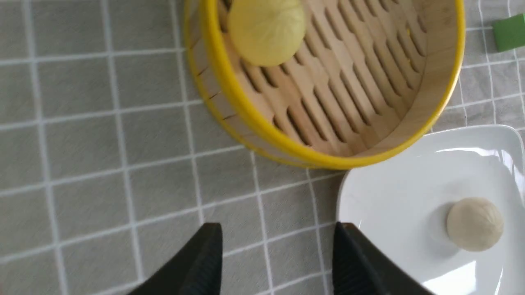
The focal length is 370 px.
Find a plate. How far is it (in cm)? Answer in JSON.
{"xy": [400, 193], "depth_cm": 33.6}
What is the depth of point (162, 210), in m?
0.259
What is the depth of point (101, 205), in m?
0.244
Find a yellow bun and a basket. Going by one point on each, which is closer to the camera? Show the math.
Yellow bun: at (267, 21), depth ~ 24.0 cm
Basket: at (329, 111), depth ~ 28.1 cm
Depths: 24.0 < 28.1
Answer: yellow bun
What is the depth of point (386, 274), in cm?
8.5
